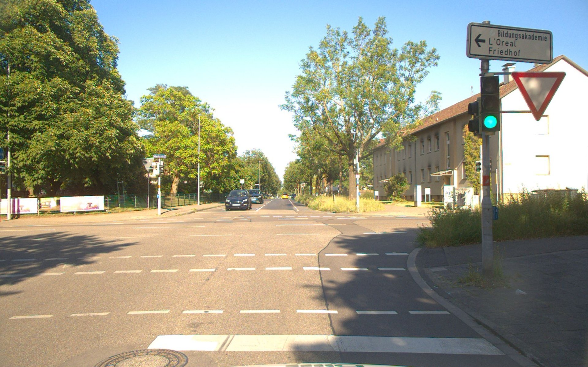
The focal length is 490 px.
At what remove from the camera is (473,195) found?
102 feet

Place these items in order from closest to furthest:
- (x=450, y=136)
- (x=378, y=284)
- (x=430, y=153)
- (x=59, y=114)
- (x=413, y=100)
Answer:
(x=378, y=284)
(x=59, y=114)
(x=413, y=100)
(x=450, y=136)
(x=430, y=153)

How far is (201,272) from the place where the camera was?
8.95 m

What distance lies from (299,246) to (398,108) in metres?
22.7

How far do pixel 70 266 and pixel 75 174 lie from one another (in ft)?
67.9

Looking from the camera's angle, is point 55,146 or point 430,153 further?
point 430,153

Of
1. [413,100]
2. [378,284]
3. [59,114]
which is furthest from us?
[413,100]

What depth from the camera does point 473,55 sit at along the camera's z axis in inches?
301

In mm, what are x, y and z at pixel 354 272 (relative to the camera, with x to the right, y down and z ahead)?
(987, 1564, 8795)

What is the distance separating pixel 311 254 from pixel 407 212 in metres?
18.8

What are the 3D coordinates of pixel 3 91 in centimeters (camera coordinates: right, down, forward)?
(-1584, -455, 2650)

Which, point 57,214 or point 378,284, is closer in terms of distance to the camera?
point 378,284

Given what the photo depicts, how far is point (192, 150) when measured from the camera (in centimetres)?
4915

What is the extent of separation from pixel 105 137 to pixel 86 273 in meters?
19.6

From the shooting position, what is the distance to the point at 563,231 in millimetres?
12197

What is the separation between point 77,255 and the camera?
11820mm

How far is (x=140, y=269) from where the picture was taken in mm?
9582

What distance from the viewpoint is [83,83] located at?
102 feet

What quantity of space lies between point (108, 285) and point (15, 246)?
790cm

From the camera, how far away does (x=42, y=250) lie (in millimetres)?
12978

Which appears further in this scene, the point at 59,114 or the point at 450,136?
the point at 450,136

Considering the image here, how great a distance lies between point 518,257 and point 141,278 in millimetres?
6945

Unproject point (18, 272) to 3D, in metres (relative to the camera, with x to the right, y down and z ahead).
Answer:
(-5.41, 1.70, 9.54)
